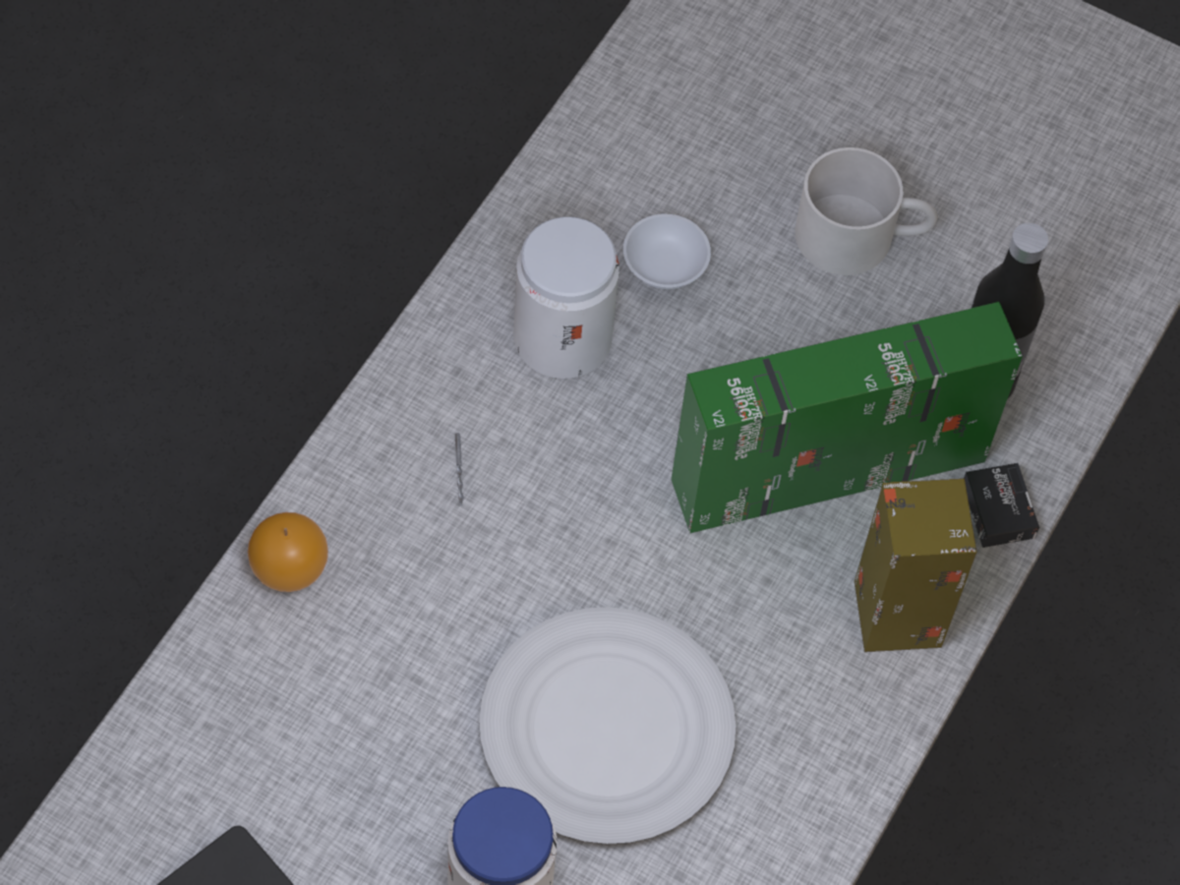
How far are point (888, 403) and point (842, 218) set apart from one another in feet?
1.076

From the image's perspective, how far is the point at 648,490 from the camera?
97.37 inches

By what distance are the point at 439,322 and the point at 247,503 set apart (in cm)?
74.2

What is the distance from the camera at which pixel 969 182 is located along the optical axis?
265.4cm

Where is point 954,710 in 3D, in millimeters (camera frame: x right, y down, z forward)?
(410, 302, 3135)

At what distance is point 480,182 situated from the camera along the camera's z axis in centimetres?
345.7

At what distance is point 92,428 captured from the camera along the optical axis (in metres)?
3.260

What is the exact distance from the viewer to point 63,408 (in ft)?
10.732

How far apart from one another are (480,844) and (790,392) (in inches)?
17.88

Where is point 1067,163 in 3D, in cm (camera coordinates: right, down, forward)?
(45.8, -26.7, 267.0)

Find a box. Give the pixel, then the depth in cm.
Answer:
(914,564), 226.3 cm

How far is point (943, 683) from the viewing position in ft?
7.854

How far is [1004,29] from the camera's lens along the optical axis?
2747 millimetres

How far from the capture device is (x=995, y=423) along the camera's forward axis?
2.439 m

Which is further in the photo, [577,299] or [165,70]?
[165,70]

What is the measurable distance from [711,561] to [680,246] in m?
0.327

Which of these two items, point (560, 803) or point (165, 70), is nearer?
point (560, 803)

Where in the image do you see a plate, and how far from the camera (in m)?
(609, 723), 2.357 m
